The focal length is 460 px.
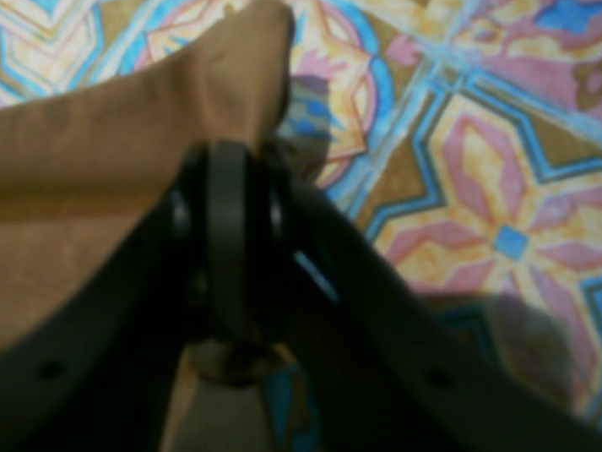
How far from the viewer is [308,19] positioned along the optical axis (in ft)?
0.534

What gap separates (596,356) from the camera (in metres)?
0.143

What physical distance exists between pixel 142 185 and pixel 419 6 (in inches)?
4.52

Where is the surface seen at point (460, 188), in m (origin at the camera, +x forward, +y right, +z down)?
(0.151, 0.049, -0.012)

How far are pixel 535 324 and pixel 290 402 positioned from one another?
0.075 metres

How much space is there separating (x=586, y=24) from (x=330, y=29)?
0.086 m

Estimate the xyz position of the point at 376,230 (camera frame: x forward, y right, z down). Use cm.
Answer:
(14.7, 2.2, 0.1)

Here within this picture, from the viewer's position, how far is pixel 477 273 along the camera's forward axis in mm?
146

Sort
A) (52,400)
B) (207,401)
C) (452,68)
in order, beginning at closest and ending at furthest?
(52,400) → (207,401) → (452,68)

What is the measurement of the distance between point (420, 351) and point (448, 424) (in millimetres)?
13

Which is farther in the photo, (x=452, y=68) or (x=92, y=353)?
(x=452, y=68)

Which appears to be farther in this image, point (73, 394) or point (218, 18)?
point (218, 18)

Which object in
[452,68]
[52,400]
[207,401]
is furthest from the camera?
[452,68]

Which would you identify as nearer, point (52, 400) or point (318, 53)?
point (52, 400)

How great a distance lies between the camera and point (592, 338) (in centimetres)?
14.4

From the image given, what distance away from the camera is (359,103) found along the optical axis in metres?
0.156

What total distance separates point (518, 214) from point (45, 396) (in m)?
0.140

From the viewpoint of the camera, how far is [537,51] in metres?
0.163

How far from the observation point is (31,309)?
0.119 meters

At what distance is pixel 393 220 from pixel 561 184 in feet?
0.172

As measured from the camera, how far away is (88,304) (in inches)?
2.66

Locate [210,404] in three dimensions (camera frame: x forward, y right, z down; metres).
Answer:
(0.119, -0.024, 0.046)

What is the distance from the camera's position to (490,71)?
0.161m
